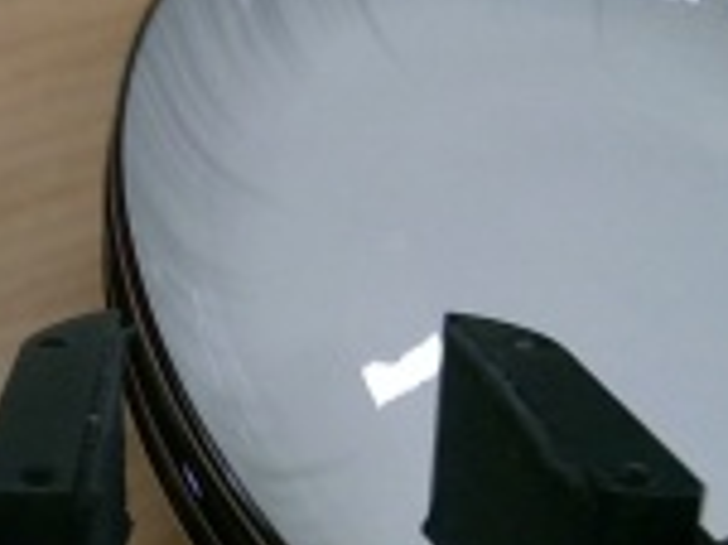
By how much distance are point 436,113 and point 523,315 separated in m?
0.039

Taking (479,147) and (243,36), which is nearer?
(243,36)

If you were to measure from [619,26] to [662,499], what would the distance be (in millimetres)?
153

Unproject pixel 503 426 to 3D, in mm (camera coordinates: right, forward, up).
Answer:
(11, 88, -13)

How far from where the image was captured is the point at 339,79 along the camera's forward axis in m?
0.182

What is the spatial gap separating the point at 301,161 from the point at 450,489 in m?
0.084

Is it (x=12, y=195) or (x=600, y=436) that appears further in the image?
(x=12, y=195)

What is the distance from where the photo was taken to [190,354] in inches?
5.10

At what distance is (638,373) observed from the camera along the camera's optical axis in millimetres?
184

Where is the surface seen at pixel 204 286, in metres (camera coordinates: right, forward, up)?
(-0.023, 0.147, -0.002)

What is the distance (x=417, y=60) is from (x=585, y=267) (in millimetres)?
47

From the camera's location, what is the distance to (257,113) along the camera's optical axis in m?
0.168

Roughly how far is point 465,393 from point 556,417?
0.046ft

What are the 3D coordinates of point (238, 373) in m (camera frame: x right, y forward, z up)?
(-0.018, 0.144, -0.014)

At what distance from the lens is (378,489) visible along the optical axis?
14.5cm

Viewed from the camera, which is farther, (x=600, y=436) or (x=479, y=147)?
(x=479, y=147)

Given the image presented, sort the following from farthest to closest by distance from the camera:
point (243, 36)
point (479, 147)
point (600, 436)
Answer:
1. point (479, 147)
2. point (243, 36)
3. point (600, 436)

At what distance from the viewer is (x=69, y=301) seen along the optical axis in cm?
17.3

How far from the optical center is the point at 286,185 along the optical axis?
0.168 meters

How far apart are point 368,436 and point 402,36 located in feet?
0.256

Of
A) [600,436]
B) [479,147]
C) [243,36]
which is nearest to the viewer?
[600,436]

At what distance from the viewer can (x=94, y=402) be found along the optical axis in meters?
0.082

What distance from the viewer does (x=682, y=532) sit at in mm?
75
